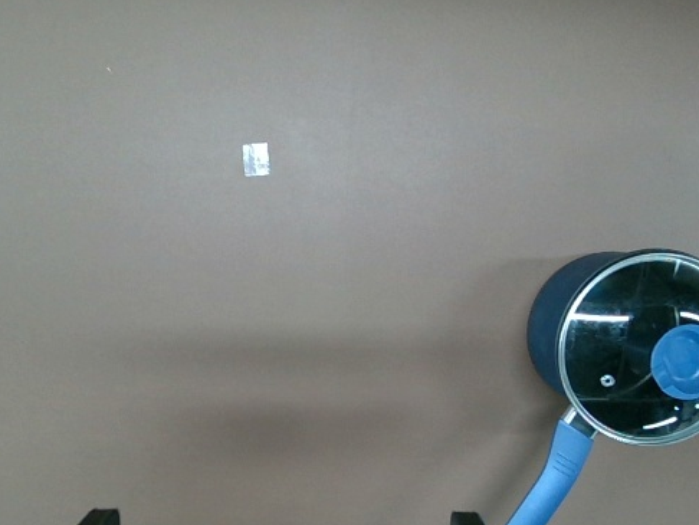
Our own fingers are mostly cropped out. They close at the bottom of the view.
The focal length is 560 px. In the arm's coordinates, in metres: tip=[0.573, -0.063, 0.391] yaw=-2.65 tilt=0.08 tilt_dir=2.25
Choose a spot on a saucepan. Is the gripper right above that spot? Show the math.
Saucepan: pixel (636, 348)
Going straight down, the gripper lands at: (306, 306)
Gap right in the image ≈ 0.279 m
Gap up in the image ≈ -0.026 m
Image right, in the arm's axes = (cos(yaw), sin(yaw)) = (cos(-2.65), sin(-2.65)) = (-0.882, -0.472)
Image up, in the arm's axes = (-sin(yaw), cos(yaw)) = (0.472, -0.882)
Move = gap right · image right + gap up · image up = 0.279 · (-0.882, -0.472) + (-0.026) · (0.472, -0.882) = (-0.258, -0.109) m
New position = tip + move = (0.573, -0.063) + (-0.258, -0.109) = (0.315, -0.172) m
Distance to move = √((-0.258)² + (-0.109)²) = 0.280 m
Lined up (within 0.02 m)? 0.280 ≥ 0.02, so no
